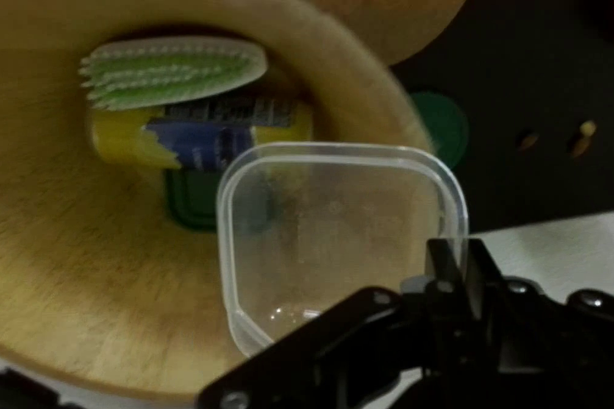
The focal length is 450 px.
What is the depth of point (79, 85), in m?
0.295
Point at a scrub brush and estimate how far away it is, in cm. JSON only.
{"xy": [147, 72], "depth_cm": 26.3}
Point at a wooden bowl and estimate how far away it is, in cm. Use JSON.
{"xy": [102, 314], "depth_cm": 33.6}
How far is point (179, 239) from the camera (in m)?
0.389
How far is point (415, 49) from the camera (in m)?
0.339
